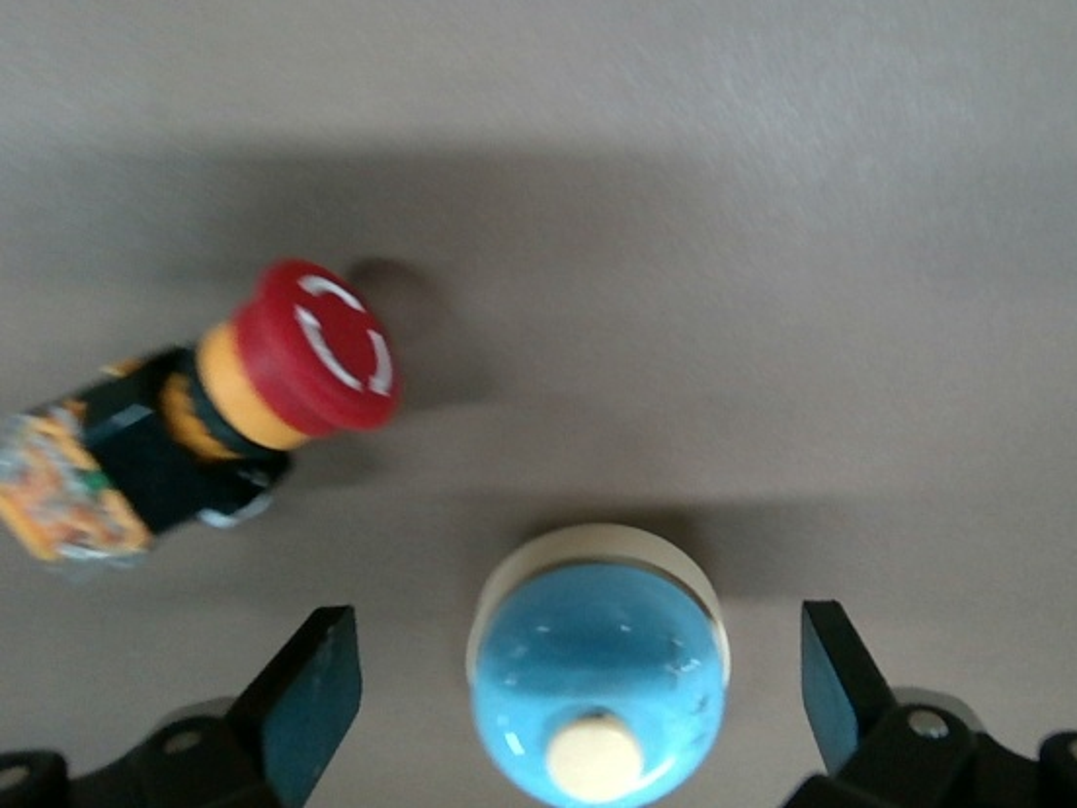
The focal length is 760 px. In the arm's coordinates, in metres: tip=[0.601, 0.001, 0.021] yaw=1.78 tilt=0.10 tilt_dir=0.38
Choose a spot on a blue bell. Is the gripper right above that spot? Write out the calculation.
Blue bell: at (596, 668)
Spot straight below the gripper: (579, 617)
Gap right in the picture ≈ 0.004 m
Gap up in the picture ≈ -0.005 m
Picture right, in the arm's axes = (cos(yaw), sin(yaw)) = (cos(1.78), sin(1.78)) = (-0.208, 0.978)
Picture up, in the arm's axes = (-sin(yaw), cos(yaw)) = (-0.978, -0.208)
Move = gap right * picture right + gap up * picture up = 0.004 * (-0.208, 0.978) + (-0.005) * (-0.978, -0.208) = (0.004, 0.005) m
Target = tip + move = (0.601, 0.001) + (0.004, 0.005) = (0.605, 0.006) m
Distance to move = sqrt(0.004^2 + 0.005^2) = 0.006 m
Lined up (within 0.02 m)? 0.006 < 0.02, so yes
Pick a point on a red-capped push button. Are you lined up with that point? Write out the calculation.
Red-capped push button: at (217, 406)
Spot straight below the gripper: (579, 617)
Gap right in the picture ≈ -0.069 m
Gap up in the picture ≈ 0.050 m
Picture right, in the arm's axes = (cos(yaw), sin(yaw)) = (cos(1.78), sin(1.78)) = (-0.208, 0.978)
Picture up, in the arm's axes = (-sin(yaw), cos(yaw)) = (-0.978, -0.208)
Move = gap right * picture right + gap up * picture up = -0.069 * (-0.208, 0.978) + 0.050 * (-0.978, -0.208) = (-0.035, -0.078) m
Target = tip + move = (0.601, 0.001) + (-0.035, -0.078) = (0.566, -0.077) m
Distance to move = sqrt((-0.035)^2 + (-0.078)^2) = 0.085 m
Lined up (within 0.02 m)? 0.085 >= 0.02, so no
